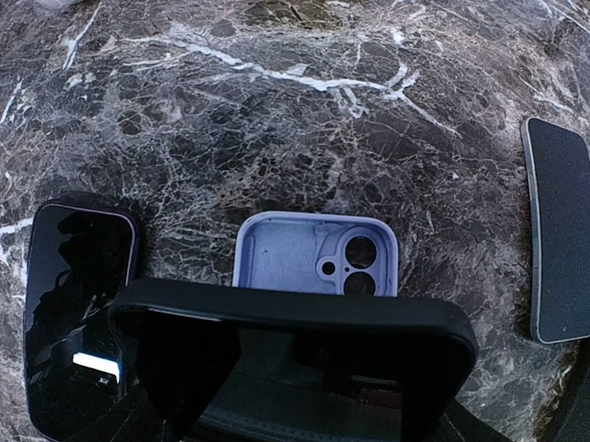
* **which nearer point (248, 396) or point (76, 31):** point (248, 396)
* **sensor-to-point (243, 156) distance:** 16.2 cm
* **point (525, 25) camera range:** 18.2 cm
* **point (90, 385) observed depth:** 13.0 cm
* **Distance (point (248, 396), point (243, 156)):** 12.1 cm
